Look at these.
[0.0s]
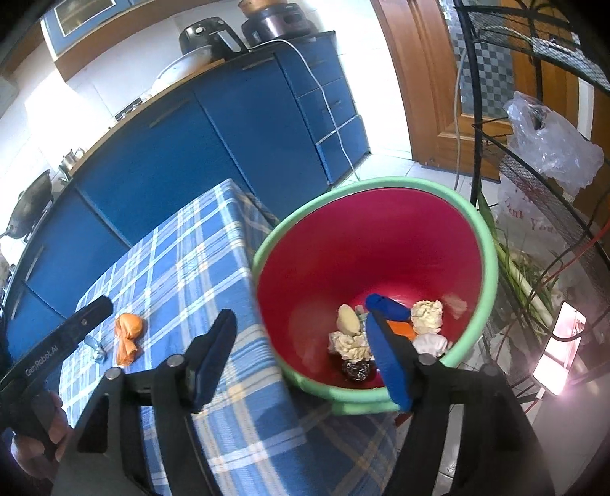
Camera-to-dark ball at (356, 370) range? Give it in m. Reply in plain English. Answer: The camera is 0.31 metres from the dark ball at (356, 370).
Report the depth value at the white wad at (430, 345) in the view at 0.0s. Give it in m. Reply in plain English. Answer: The depth is 0.29 metres.
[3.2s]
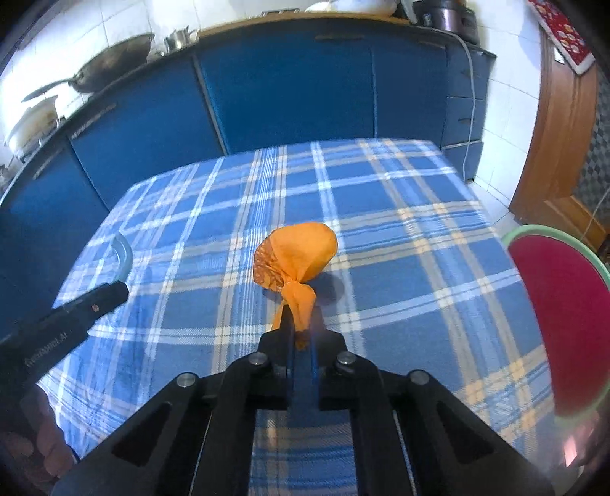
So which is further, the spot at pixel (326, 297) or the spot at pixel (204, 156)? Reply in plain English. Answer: The spot at pixel (204, 156) is further.
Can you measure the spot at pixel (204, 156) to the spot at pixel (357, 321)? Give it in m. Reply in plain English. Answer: My estimate is 0.57 metres.
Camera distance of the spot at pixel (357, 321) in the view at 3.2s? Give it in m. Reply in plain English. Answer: Looks like 0.14 metres.
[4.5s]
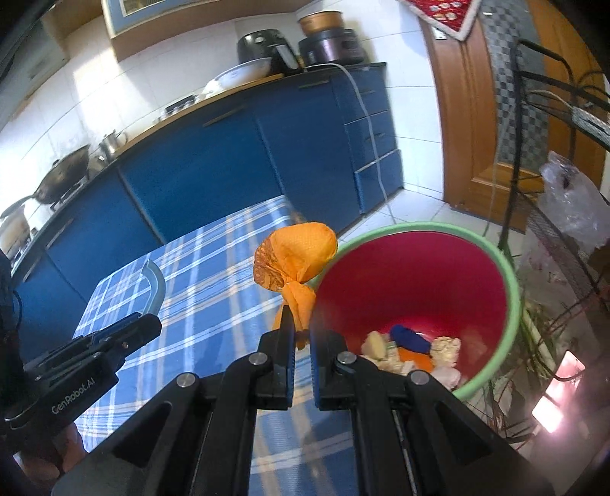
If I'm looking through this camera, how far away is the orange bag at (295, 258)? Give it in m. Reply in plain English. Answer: That's 0.13 metres.
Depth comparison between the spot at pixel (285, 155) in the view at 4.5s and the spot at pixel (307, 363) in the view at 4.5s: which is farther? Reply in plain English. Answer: The spot at pixel (285, 155) in the view at 4.5s.
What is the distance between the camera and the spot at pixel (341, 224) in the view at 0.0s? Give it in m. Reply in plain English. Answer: Depth: 0.31 metres.
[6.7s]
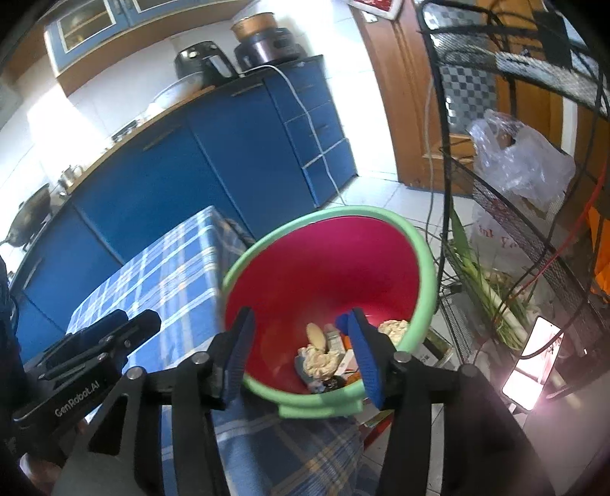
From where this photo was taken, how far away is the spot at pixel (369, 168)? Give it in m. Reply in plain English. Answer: Somewhere near 1.30 metres.
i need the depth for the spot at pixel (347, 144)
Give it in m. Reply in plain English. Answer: It's about 1.24 metres away.
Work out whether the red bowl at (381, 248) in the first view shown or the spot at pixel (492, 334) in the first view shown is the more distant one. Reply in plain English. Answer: It would be the spot at pixel (492, 334) in the first view shown.
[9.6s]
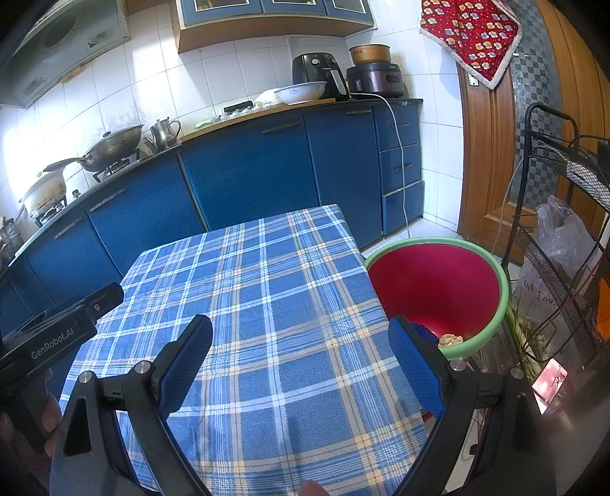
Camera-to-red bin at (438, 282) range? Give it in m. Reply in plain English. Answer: Approximately 0.42 metres.
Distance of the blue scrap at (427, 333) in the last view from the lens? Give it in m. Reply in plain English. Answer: I'd estimate 0.45 metres.
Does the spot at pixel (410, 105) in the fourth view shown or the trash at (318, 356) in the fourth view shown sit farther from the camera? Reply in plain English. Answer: The spot at pixel (410, 105) in the fourth view shown, it's more distant.
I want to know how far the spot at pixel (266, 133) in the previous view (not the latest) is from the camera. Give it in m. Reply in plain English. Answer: Approximately 0.88 metres.
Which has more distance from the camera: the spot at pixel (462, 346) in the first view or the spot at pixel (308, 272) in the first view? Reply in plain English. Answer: The farther one is the spot at pixel (308, 272) in the first view.
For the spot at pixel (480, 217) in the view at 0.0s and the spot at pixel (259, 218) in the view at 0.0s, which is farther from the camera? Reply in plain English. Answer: The spot at pixel (259, 218) in the view at 0.0s is the more distant one.
